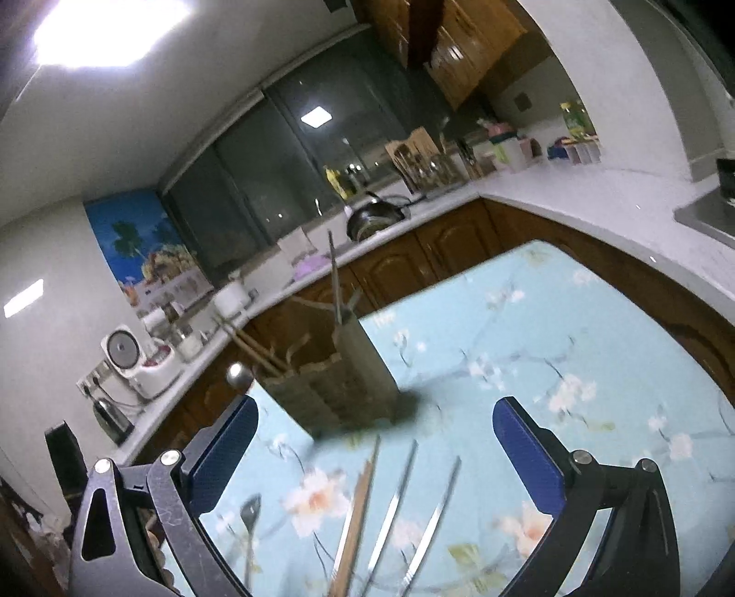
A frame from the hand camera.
Is the point at [478, 264] more remote from the camera than the point at [175, 270]?
A. Yes
B. No
-> B
distance from camera to the point at [308, 514]?
A. 82.5 centimetres
B. 24.8 centimetres
C. 45.2 centimetres
D. 13.6 centimetres
-> B
Looking at this photo, is the point at [342, 556] or the point at [238, 156] farther from where the picture was taken?
A. the point at [342, 556]
B. the point at [238, 156]
-> B
Estimate the distance from the camera to the point at [174, 312].
A. 44.3 centimetres
B. 82.7 centimetres
C. 288.5 centimetres
D. 154.5 centimetres
-> D
Quick one: depth of the point at [489, 326]?
A. 84.7 centimetres
B. 128.2 centimetres
C. 37.0 centimetres
D. 56.0 centimetres
-> C
